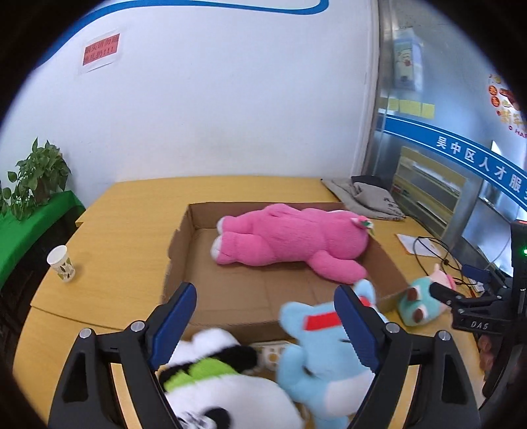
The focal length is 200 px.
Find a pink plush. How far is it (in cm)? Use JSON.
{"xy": [290, 237], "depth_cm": 40.0}
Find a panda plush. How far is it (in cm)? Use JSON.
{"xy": [224, 386], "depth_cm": 14.9}
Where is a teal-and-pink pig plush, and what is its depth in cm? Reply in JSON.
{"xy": [420, 302], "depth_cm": 27.8}
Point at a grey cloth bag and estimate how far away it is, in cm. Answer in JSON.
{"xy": [365, 198], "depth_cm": 71.9}
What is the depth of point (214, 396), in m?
0.137
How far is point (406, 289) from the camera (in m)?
0.302
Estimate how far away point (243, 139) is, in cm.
86.8
